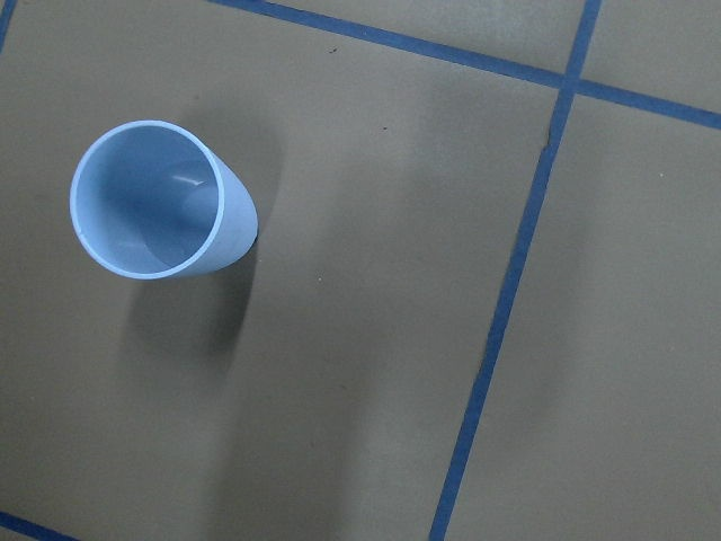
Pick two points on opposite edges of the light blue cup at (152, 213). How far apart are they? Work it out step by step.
Real span ≈ 7.6 cm
Endpoints: (103, 264), (213, 153)
Apparent span = √((213 - 103)² + (264 - 153)²) = 156 px
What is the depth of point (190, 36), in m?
0.362
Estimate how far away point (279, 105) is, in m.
0.355
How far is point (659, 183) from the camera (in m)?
0.334
